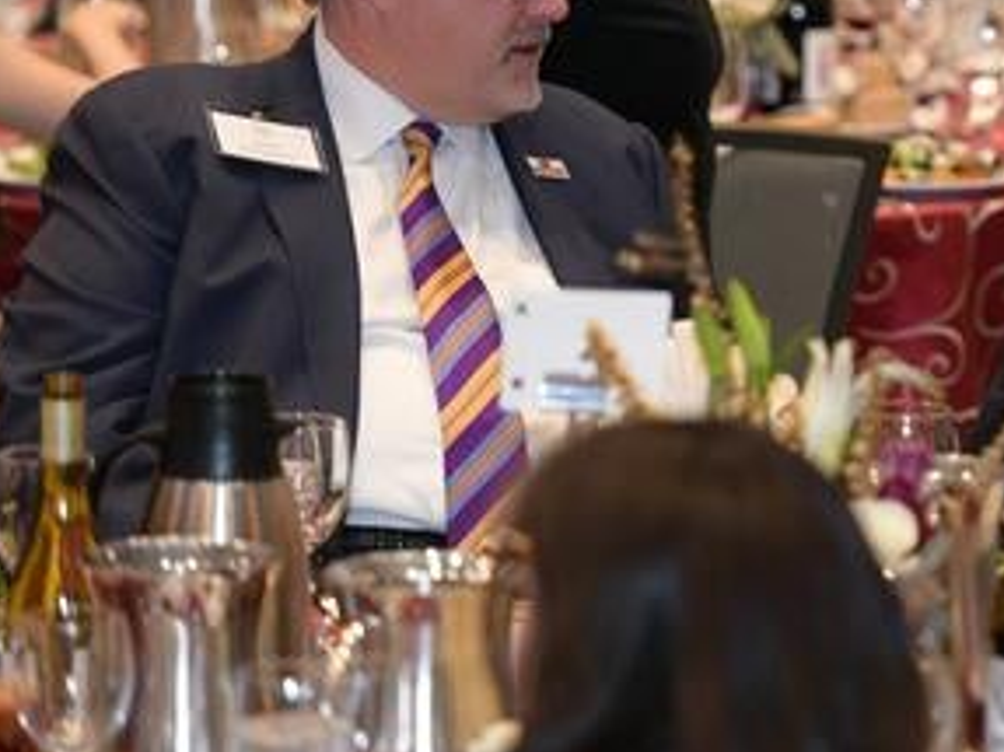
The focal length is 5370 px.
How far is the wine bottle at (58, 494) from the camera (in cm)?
432.7
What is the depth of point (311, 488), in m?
4.601
